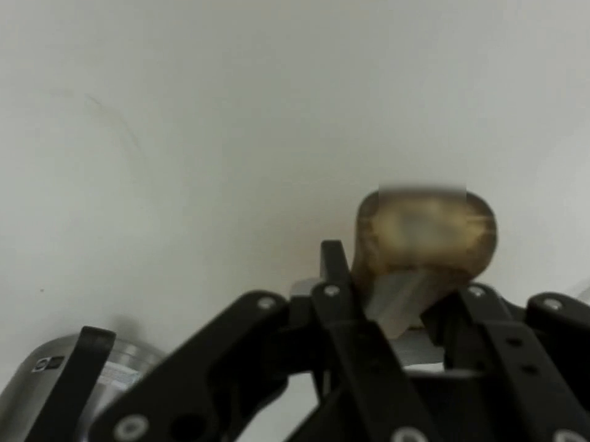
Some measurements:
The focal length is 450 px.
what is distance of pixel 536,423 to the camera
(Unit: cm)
The depth is 7.2 cm.
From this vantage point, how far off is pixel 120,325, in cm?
I'd say 40.9 cm.
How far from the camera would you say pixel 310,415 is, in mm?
I'd estimate 87 mm.
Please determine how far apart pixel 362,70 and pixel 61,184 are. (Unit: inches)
9.0 in
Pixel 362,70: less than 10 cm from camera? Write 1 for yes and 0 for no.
0
